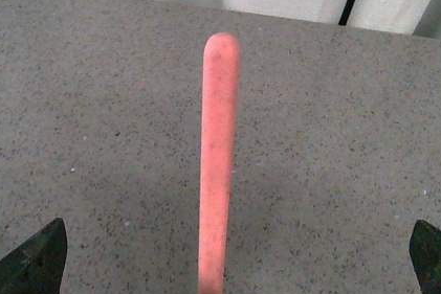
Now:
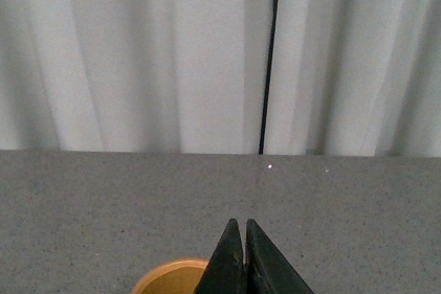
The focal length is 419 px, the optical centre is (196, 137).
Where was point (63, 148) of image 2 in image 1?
out of view
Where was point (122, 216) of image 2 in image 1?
[118, 107]
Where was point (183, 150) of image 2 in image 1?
[226, 6]
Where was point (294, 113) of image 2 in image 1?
out of view
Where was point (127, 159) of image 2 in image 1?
[138, 11]
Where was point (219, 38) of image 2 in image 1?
out of view
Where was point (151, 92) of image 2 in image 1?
out of view
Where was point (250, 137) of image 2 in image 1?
out of view
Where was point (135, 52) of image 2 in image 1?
out of view
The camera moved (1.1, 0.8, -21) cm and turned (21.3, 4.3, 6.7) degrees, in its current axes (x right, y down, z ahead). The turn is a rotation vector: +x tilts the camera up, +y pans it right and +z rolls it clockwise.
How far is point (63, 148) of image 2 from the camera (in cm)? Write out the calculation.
Same point in image 1: out of view, so can't triangulate
Estimated depth: about 68.8 cm
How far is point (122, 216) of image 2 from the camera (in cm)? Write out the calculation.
Same point in image 1: (118, 107)
Lens distortion: small
With the camera's turn undone = (118, 107) rotated by (-21.3, -4.3, -6.7) degrees = (86, 280)
Parallax in y = 280 - 216 = 64 px
Pixels from centre = 280 - 137 = 143 px
Depth = (focal length * move down - pixels from centre * move ahead) / parallax = (419 * 0.8 - 143 * (-21)) / 64 = (335.2 - (-3003)) / 64 = 3338.2 / 64 = 52.2 cm
